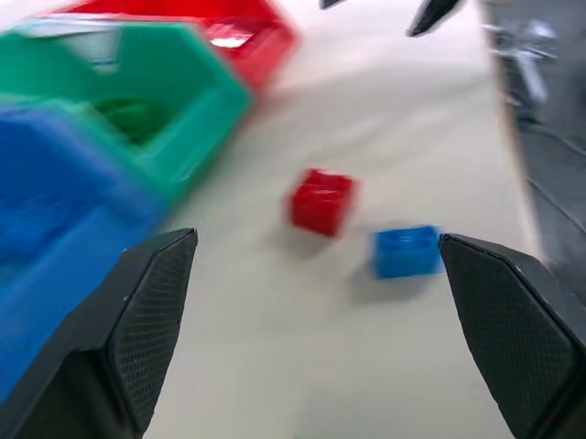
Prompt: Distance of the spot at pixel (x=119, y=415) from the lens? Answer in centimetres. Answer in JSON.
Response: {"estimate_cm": 6.2}

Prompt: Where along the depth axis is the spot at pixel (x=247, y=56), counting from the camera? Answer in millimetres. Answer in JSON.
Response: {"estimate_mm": 273}

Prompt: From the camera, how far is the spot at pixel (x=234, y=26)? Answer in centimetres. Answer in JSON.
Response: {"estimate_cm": 34.3}

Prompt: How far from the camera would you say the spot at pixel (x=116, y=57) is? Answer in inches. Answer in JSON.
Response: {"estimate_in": 10.3}

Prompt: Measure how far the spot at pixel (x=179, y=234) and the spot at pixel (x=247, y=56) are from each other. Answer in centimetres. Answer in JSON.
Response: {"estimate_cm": 22.2}

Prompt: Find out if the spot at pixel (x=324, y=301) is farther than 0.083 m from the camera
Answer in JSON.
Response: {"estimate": true}

